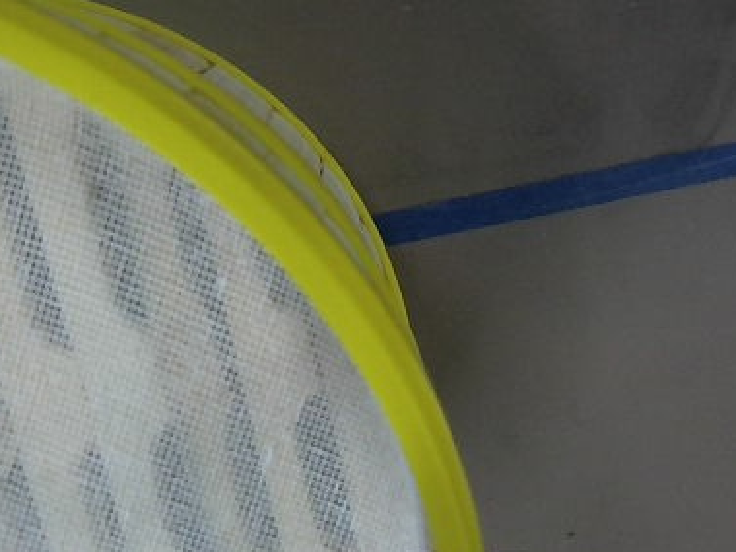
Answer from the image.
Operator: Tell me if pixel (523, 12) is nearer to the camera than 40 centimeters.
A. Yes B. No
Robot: A.
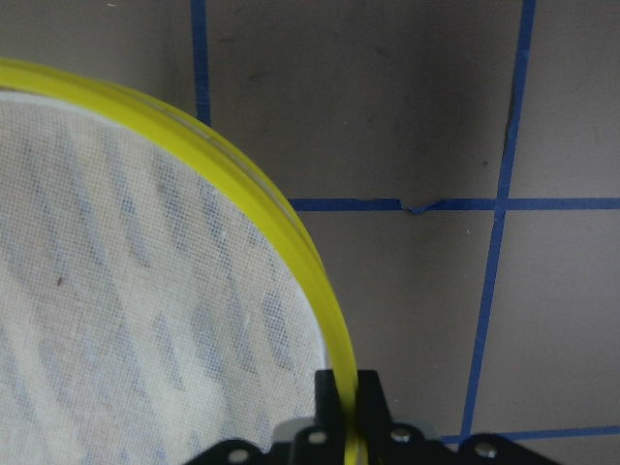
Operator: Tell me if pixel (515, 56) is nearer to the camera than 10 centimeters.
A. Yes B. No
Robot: B.
